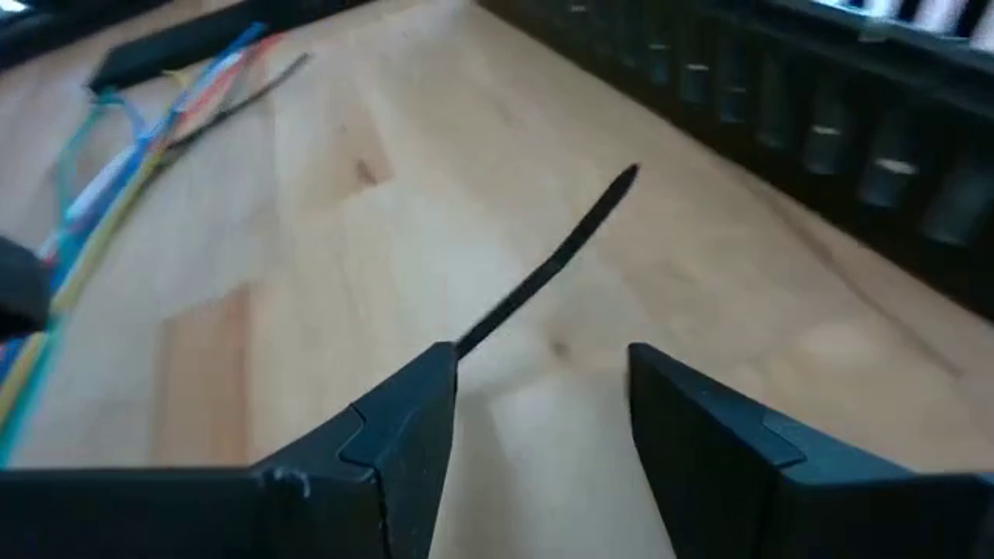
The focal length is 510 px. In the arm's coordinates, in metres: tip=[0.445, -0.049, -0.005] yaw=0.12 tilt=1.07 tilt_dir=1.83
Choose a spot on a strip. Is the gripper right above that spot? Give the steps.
Strip: pixel (513, 303)
Spot straight below the gripper: (554, 388)
Gap right in the picture ≈ -0.009 m
Gap up in the picture ≈ 0.025 m
Picture right, in the arm's axes = (cos(yaw), sin(yaw)) = (cos(0.12), sin(0.12)) = (0.993, 0.120)
Picture up, in the arm's axes = (-sin(yaw), cos(yaw)) = (-0.120, 0.993)
Move = gap right × picture right + gap up × picture up = -0.009 × (0.993, 0.120) + 0.025 × (-0.120, 0.993) = (-0.012, 0.024) m
Goal = tip + move = (0.445, -0.049) + (-0.012, 0.024) = (0.433, -0.025) m
Length of the move = √((-0.012)² + 0.024²) = 0.027 m
Lined up (within 0.02 m)? 0.027 ≥ 0.02, so no
